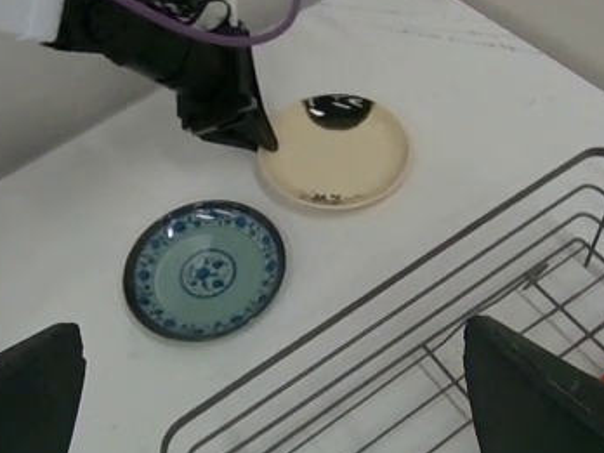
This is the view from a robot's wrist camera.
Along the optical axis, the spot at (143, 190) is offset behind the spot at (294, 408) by 168 millimetres.
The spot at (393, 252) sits 625 millimetres from the camera.
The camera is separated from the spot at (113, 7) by 485 millimetres.
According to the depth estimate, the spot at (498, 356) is 123 millimetres from the camera.
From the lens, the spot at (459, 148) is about 689 millimetres away.
